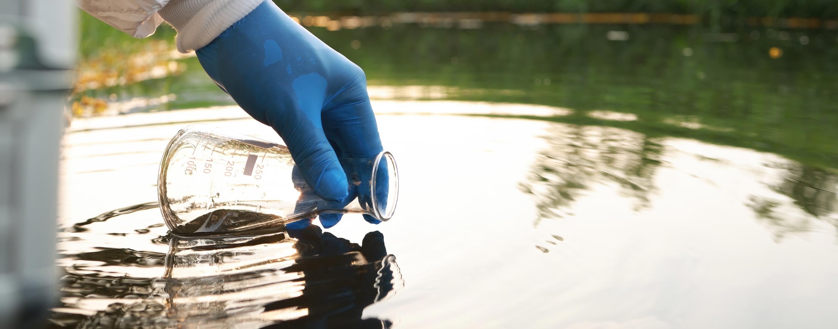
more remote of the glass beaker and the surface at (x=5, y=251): The glass beaker
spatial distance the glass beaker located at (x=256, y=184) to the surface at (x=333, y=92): 8 centimetres
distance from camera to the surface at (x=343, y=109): 63 centimetres
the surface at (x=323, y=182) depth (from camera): 58 centimetres
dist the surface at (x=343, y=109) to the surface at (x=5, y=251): 31 centimetres
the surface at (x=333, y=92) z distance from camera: 62 centimetres
